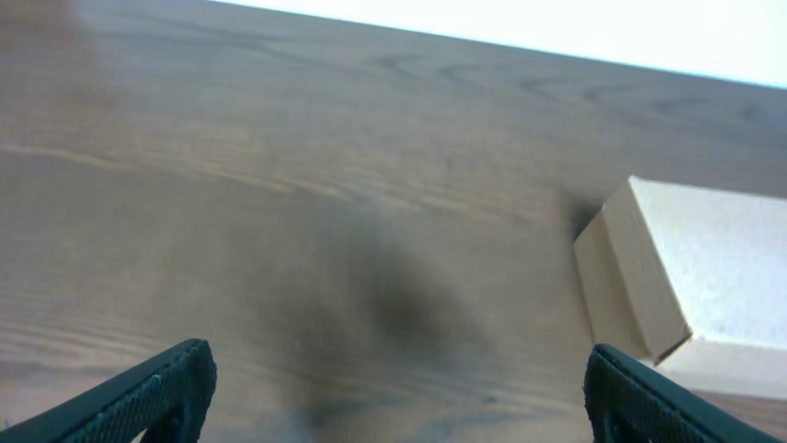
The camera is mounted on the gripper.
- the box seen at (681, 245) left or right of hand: right
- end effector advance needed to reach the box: 170 mm
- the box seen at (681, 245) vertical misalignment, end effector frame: 64 mm down
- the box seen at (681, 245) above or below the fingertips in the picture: above
